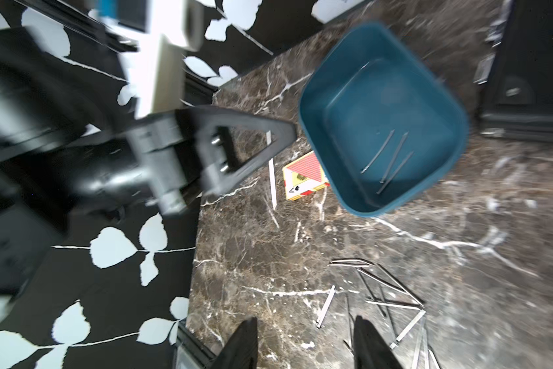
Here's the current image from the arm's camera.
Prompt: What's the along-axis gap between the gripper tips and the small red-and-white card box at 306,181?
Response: 31.7 cm more.

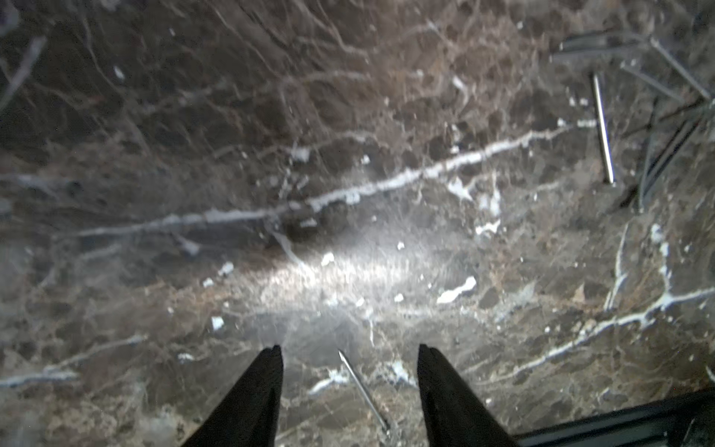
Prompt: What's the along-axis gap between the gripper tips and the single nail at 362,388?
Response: 4.3 cm more.

